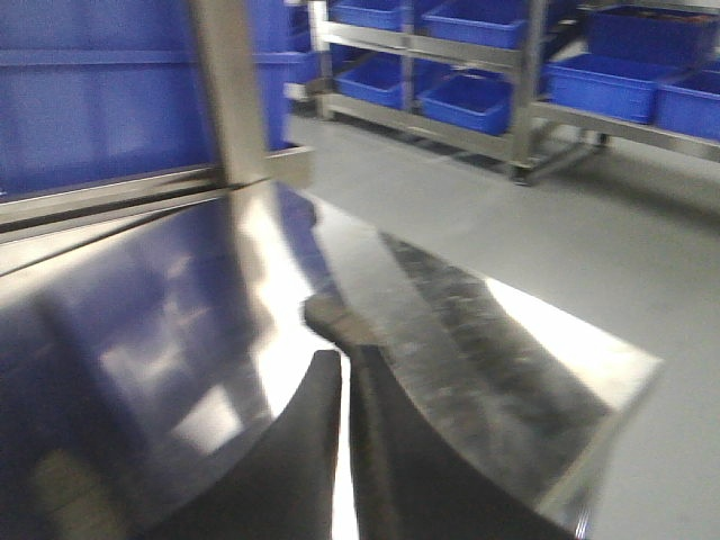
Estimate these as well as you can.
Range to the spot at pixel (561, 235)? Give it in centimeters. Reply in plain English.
206.0 centimetres from the camera.
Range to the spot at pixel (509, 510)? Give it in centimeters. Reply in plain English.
6.4 centimetres from the camera.
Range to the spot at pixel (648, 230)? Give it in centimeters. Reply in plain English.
208.9 centimetres from the camera.
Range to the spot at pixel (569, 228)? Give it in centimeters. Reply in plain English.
210.4 centimetres from the camera.
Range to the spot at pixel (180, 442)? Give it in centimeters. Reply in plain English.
40.9 centimetres from the camera.
